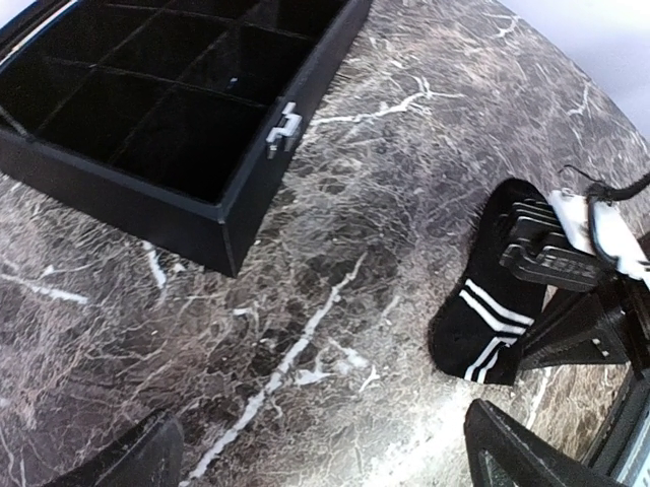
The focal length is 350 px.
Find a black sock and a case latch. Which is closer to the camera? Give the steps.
Black sock: at (491, 308), depth: about 21.9 cm
Case latch: at (285, 132), depth: about 16.5 cm
Depths: 16.5 < 21.9
Closer to the camera: case latch
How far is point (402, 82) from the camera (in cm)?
30.9
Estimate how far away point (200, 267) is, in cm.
20.9
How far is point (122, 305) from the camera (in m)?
0.192
